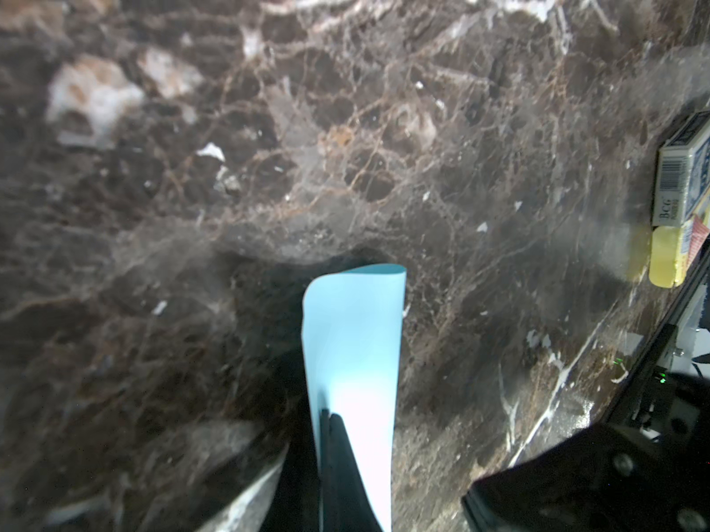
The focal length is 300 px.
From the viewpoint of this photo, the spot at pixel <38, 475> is 56 millimetres away.
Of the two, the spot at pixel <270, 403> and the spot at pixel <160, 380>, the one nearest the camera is the spot at pixel <160, 380>.
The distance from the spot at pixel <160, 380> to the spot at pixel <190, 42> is 72 millimetres.
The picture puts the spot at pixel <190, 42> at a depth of 59 millimetres.
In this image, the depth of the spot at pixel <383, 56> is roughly 89 millimetres.
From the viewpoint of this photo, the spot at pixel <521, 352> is 185 millimetres away.
